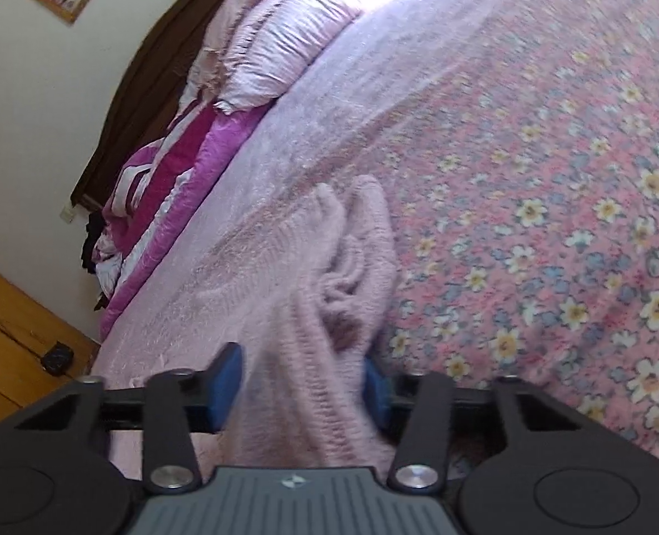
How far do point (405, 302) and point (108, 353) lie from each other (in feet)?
3.530

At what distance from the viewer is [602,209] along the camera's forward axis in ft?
0.338

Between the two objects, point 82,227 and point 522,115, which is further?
point 82,227

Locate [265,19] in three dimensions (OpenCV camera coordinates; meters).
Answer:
(-0.172, -0.713, 1.033)

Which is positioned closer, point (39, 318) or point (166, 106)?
point (166, 106)

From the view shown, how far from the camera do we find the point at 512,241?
0.421 feet

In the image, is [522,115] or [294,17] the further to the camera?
[294,17]

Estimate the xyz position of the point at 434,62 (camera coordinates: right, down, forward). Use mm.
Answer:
(85, -158, 289)

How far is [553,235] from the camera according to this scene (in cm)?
11.5

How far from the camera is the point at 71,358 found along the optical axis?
7.439ft

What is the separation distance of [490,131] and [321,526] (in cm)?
17.5

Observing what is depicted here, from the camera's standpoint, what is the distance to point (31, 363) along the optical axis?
6.682 ft

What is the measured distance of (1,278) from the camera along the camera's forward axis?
2.191 metres

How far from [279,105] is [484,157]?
3.046ft

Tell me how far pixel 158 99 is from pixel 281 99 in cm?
111.9

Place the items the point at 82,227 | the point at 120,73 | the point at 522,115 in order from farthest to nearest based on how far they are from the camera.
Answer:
the point at 82,227
the point at 120,73
the point at 522,115

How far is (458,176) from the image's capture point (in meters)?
0.175

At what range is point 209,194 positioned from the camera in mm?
1090

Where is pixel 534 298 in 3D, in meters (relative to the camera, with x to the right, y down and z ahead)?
(0.058, 0.009, 0.108)

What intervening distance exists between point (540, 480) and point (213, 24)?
1.732 metres

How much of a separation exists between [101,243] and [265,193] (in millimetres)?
1823

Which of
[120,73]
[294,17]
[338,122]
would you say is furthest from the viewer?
[120,73]

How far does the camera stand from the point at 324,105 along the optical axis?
552 millimetres
